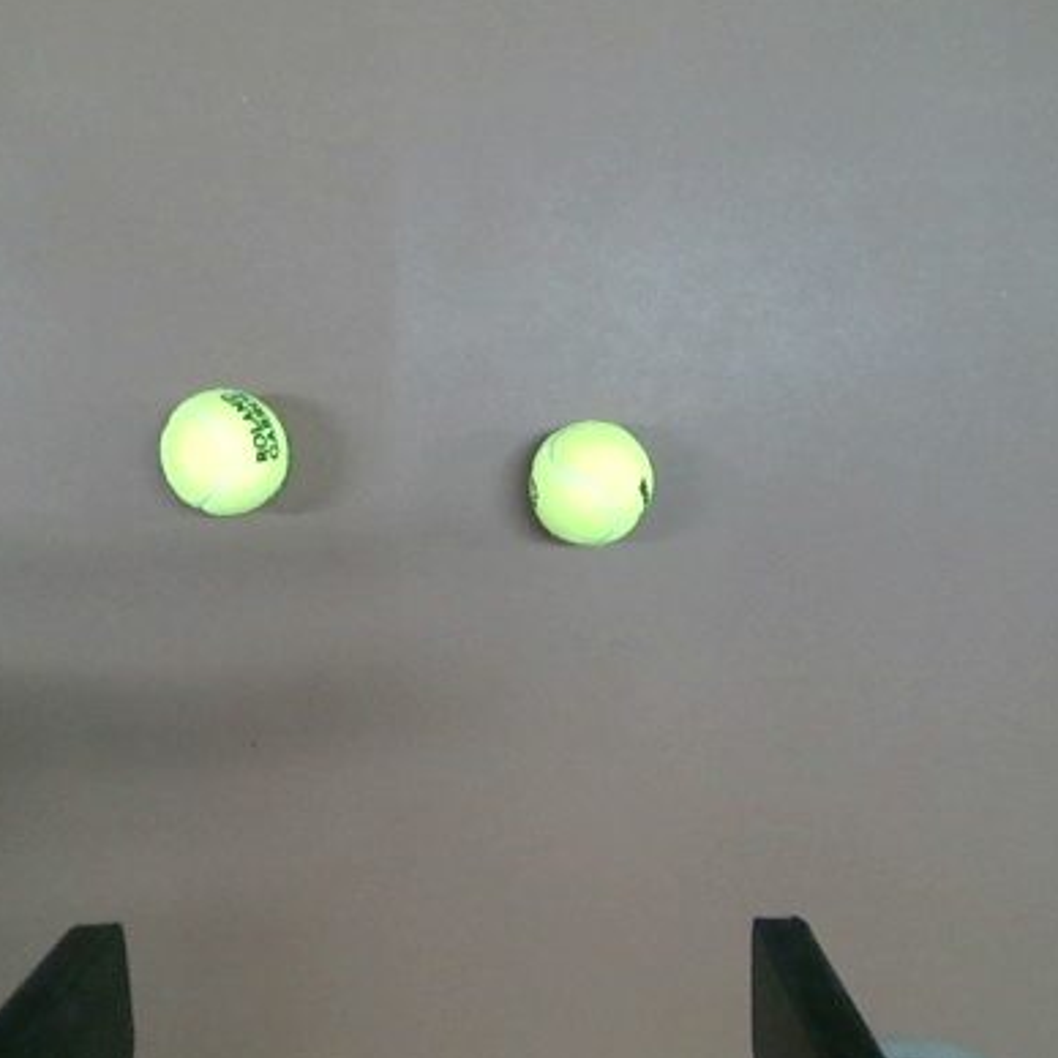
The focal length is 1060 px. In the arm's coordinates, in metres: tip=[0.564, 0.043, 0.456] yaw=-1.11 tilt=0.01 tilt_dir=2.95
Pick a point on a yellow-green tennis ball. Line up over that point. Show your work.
Yellow-green tennis ball: at (593, 481)
Where the gripper would land: (489, 560)
Offset right in the image ≈ 0.057 m
Offset up in the image ≈ 0.049 m
Image right, in the arm's axes = (cos(yaw), sin(yaw)) = (cos(-1.11), sin(-1.11)) = (0.445, -0.896)
Image up, in the arm's axes = (-sin(yaw), cos(yaw)) = (0.896, 0.445)
Move = offset right × image right + offset up × image up = 0.057 × (0.445, -0.896) + 0.049 × (0.896, 0.445) = (0.069, -0.029) m
Goal = tip + move = (0.564, 0.043) + (0.069, -0.029) = (0.633, 0.014) m
Length of the move = √(0.069² + (-0.029)²) = 0.075 m
Lined up to begin with (within 0.02 m)? 0.075 ≥ 0.02, so no
